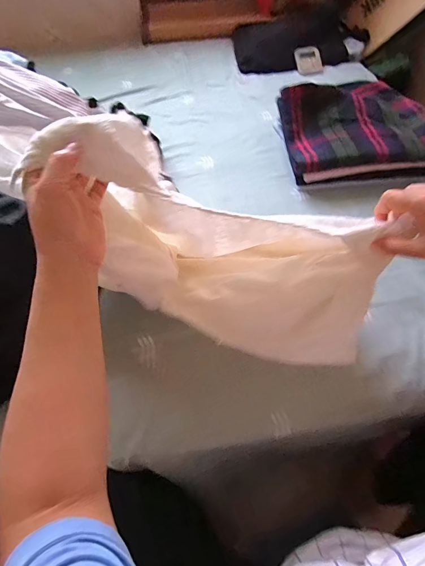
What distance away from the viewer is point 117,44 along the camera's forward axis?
1.235m

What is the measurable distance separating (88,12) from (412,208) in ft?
4.801

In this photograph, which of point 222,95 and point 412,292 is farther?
point 222,95

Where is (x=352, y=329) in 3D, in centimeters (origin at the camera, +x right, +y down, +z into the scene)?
(16.8, 5.5, 38.4)

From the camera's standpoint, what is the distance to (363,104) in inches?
29.80

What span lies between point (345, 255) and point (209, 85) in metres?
0.886

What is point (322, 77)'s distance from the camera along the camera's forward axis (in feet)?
3.397

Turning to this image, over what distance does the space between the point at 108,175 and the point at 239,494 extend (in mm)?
796

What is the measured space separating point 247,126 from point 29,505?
0.884m

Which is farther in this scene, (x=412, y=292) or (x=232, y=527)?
(x=232, y=527)

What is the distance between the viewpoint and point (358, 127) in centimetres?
73.3

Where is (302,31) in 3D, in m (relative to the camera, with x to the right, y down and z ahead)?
(0.284, -0.797, 1.012)

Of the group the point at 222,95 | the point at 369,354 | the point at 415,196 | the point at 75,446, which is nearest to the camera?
the point at 75,446

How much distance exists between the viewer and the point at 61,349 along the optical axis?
281mm

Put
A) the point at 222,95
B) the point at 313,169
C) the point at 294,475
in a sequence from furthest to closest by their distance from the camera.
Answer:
the point at 222,95 > the point at 294,475 > the point at 313,169

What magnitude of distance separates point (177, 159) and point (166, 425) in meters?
0.603

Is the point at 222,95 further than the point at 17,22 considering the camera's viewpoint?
No

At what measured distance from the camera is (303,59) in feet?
3.322

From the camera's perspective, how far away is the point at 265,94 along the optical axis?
0.964 meters

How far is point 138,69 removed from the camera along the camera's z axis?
1125mm

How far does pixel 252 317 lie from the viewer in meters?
0.414

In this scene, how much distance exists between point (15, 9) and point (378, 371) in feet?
5.674

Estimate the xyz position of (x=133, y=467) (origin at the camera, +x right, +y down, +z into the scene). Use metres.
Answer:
(-0.120, 0.279, 0.483)
